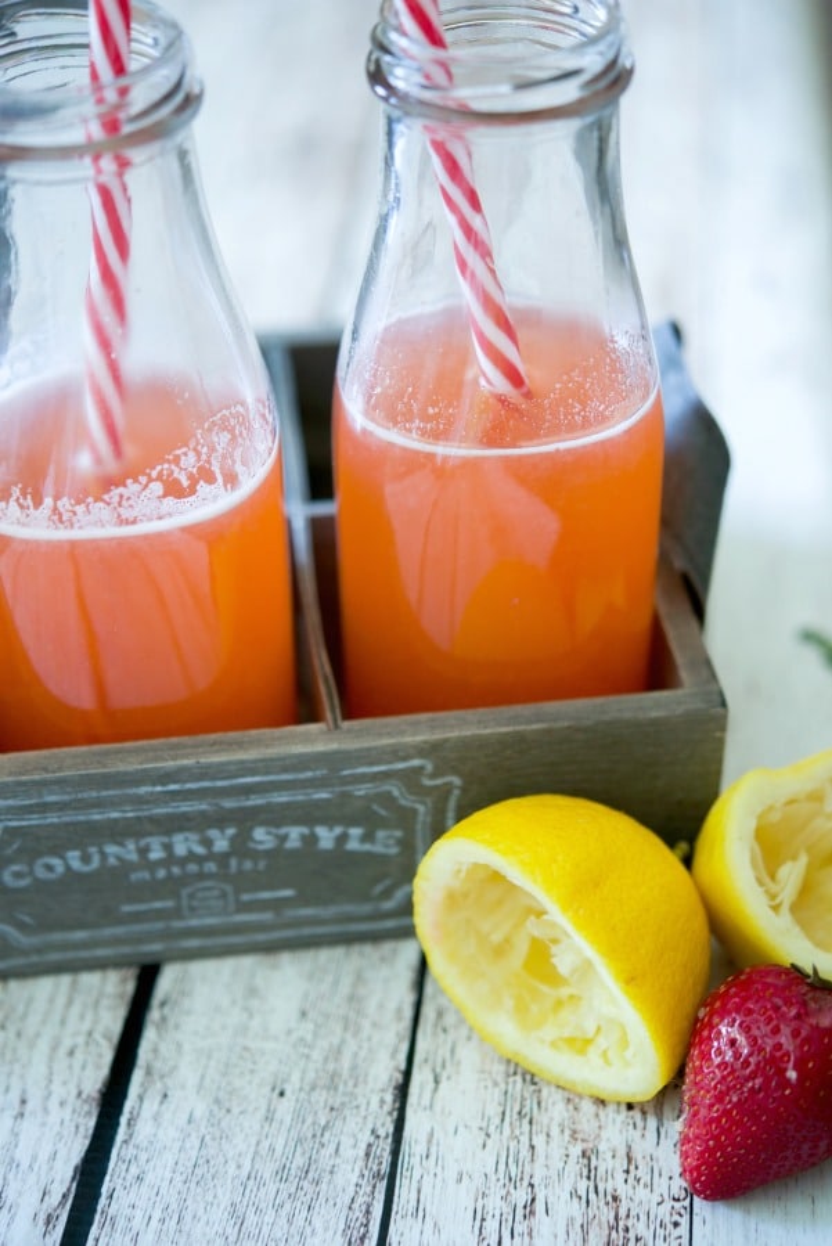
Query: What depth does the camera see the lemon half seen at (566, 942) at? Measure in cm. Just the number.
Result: 42.7
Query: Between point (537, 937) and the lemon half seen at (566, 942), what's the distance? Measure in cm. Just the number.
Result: 1.0
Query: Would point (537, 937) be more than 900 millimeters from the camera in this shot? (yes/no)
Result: no
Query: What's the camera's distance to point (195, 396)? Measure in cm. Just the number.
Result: 42.7
